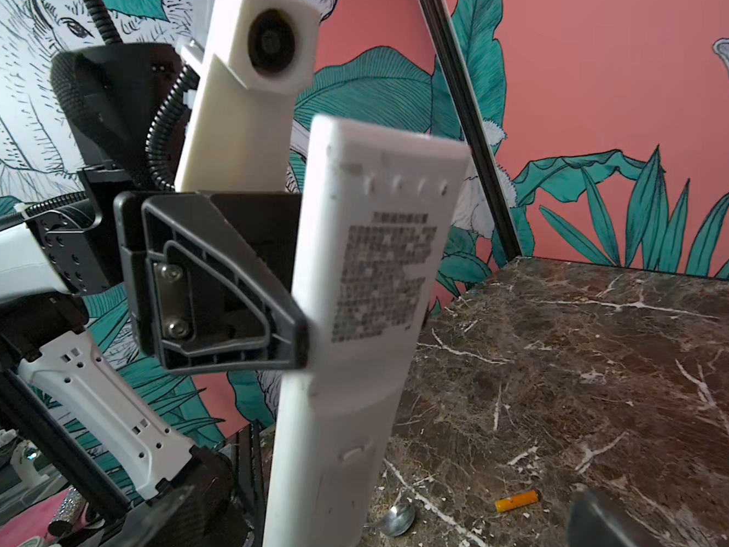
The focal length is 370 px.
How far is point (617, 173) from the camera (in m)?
0.629
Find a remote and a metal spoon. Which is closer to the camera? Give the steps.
Remote: pixel (359, 341), depth ≈ 11.6 cm
Metal spoon: pixel (397, 517), depth ≈ 41.7 cm
Compare the depths: 11.6 < 41.7
Closer to the camera: remote
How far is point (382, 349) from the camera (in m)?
0.125
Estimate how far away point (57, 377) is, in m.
0.385
